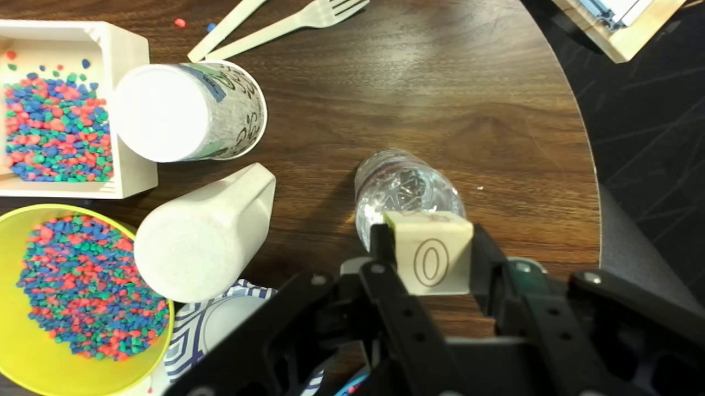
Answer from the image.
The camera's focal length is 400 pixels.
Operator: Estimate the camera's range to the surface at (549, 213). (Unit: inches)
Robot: ~15.4 in
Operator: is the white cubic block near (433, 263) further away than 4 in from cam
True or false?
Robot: true
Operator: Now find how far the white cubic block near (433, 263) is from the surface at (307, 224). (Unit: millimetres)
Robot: ~247 mm
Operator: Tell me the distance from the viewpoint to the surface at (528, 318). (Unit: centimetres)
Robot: ~9.5 cm
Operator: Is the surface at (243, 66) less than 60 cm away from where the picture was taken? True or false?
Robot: true
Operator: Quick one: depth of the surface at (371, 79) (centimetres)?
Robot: ~36.5 cm
